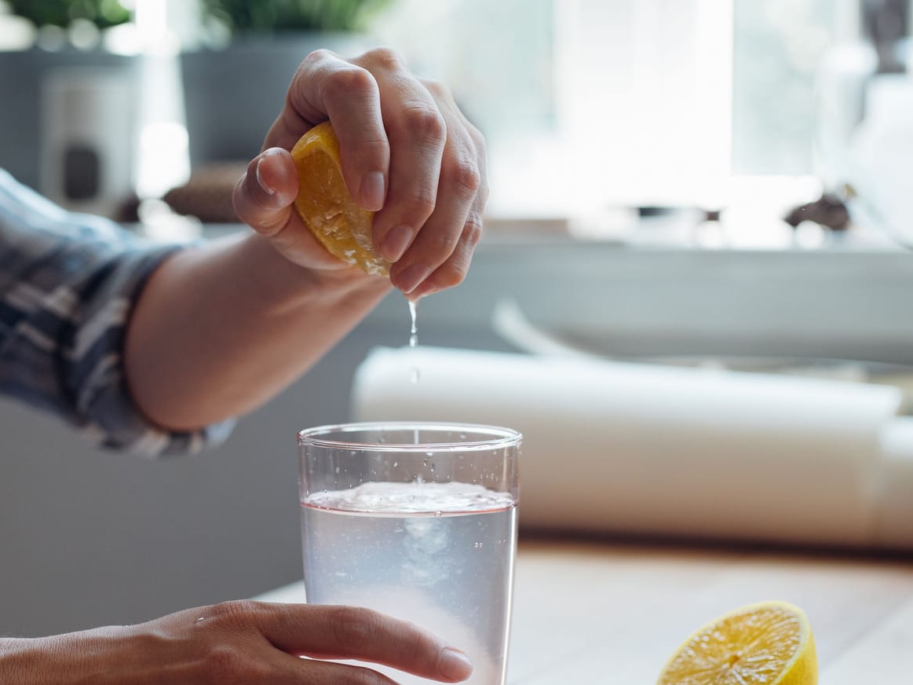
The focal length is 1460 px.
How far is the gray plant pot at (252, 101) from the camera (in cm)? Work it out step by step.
Edges: (180, 66), (367, 47)
Actual size: about 26.2 cm
Size in pixels = sqrt((367 - 180)^2 + (66 - 47)^2) = 188 px
Distance from the camera = focal length * actual size / size in pixels = 1460 * 26.2 / 188 = 203.5 cm
